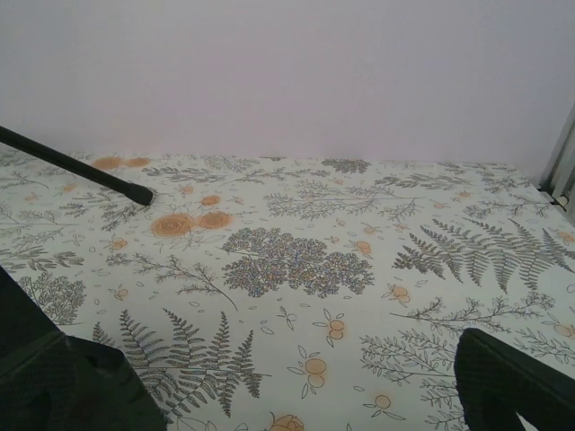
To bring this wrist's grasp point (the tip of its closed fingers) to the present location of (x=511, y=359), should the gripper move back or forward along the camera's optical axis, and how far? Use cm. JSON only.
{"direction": "back", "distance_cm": 1.7}

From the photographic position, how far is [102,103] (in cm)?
46.6

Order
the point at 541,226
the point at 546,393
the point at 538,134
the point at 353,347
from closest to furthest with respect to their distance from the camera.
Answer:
the point at 546,393, the point at 353,347, the point at 541,226, the point at 538,134

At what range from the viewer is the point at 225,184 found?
1.417 feet

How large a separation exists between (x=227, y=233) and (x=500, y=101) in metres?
0.335

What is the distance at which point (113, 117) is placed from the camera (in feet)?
1.562

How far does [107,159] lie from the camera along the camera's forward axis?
0.486 m

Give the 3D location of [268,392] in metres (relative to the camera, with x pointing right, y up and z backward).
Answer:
(-0.012, -0.104, -0.224)

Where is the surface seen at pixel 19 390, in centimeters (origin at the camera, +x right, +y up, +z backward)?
(-5.3, -3.5, -7.2)

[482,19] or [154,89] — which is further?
[154,89]

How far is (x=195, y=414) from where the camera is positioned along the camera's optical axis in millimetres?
211

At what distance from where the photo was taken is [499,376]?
0.265 ft

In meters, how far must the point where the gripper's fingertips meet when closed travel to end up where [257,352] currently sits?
0.162

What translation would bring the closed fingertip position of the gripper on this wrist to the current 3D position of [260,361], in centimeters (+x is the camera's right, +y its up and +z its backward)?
(-1.2, -5.7, -14.6)

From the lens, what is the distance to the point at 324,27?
16.09 inches

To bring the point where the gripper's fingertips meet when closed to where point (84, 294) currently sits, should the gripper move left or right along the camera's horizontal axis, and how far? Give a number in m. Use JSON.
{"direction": "left", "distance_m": 0.151}

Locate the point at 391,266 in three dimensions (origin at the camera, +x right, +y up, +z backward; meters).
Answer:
(0.084, -0.041, -0.321)

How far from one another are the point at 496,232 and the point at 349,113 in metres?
0.203

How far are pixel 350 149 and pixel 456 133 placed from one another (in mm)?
122

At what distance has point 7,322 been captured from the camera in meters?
0.109

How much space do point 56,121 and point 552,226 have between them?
575 millimetres

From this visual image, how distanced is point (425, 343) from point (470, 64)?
12.28 inches

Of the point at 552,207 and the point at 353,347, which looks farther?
the point at 552,207

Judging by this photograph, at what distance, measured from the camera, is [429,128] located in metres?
0.465

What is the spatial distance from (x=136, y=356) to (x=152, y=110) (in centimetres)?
32.7

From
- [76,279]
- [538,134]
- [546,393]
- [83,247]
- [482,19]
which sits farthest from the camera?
[538,134]

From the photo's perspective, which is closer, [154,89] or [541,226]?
[541,226]
